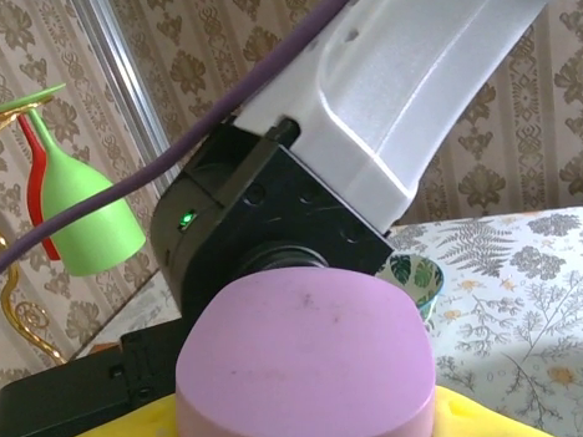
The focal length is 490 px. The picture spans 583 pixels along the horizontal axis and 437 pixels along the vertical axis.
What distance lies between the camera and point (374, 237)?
0.530 ft

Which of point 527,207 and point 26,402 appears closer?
point 26,402

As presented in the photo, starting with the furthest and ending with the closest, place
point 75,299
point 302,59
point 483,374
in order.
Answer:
point 75,299 → point 483,374 → point 302,59

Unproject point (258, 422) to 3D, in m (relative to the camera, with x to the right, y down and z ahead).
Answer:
(-0.004, 0.026, 0.060)

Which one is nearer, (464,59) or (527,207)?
(464,59)

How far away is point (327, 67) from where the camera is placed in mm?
157

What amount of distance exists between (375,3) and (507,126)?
23.38 inches

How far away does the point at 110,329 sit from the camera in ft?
2.381

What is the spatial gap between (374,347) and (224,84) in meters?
0.774

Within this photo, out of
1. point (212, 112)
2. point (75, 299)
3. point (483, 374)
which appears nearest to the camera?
point (212, 112)

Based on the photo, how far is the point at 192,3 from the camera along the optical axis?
2.475 feet

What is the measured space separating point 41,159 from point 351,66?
48.0cm

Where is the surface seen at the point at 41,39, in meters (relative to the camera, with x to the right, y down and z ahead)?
(-0.365, -0.262, 0.723)

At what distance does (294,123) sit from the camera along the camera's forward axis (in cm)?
14.8

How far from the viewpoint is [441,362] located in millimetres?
468

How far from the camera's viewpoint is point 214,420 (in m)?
0.062

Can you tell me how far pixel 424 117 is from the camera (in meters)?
0.168

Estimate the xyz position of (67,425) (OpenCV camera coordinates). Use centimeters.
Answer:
(-7.1, 6.6, 15.1)

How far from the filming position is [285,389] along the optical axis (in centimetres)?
6.4

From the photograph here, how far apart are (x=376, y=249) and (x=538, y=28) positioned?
59.1 centimetres

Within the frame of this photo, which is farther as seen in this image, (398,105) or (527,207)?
(527,207)

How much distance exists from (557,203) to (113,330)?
68.6 cm

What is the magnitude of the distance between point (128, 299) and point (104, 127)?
0.288 meters
